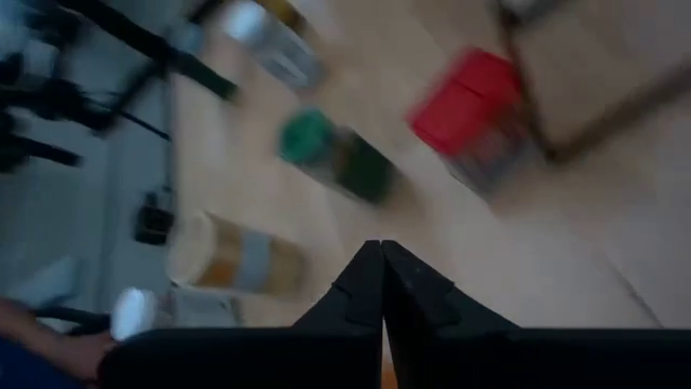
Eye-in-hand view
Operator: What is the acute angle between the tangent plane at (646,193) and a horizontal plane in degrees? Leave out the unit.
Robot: 0
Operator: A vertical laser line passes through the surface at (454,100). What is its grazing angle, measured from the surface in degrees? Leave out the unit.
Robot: 89
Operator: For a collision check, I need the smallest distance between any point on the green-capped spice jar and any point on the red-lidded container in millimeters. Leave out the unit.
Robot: 49
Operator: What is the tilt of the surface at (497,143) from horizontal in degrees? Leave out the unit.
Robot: 89
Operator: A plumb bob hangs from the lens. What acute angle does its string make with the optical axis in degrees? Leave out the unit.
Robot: 41
